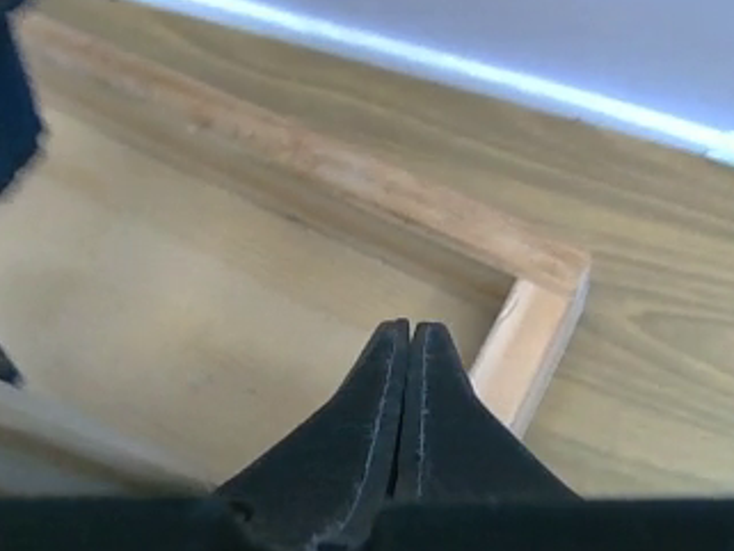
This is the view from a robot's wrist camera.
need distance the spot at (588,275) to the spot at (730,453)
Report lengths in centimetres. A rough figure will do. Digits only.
7

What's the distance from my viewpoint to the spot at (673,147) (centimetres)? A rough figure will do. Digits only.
31

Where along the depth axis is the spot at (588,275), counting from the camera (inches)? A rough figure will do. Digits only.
11

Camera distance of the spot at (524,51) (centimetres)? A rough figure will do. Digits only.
31

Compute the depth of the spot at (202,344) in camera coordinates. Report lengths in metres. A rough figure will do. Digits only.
0.31

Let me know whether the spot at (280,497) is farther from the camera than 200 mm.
No

